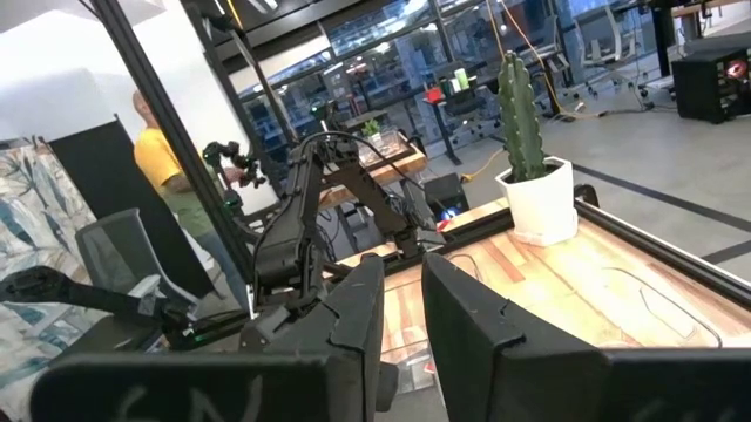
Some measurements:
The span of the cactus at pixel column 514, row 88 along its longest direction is 9 in.
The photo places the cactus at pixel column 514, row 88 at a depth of 27 in.
